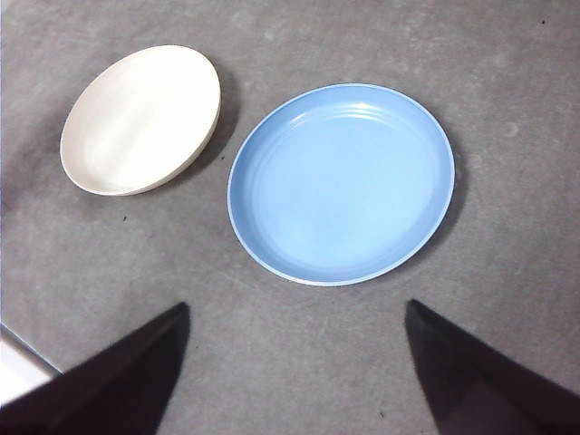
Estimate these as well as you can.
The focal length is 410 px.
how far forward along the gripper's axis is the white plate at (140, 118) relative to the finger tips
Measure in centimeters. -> The white plate at (140, 118): 38.8 centimeters.
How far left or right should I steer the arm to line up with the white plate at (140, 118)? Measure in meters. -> 0.184 meters to the left, more or less.
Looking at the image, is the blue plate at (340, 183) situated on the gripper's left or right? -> The answer is right.
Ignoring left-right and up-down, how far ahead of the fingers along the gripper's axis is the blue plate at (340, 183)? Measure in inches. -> Something like 10.2 inches.
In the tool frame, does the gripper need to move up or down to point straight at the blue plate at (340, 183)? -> Shift down.
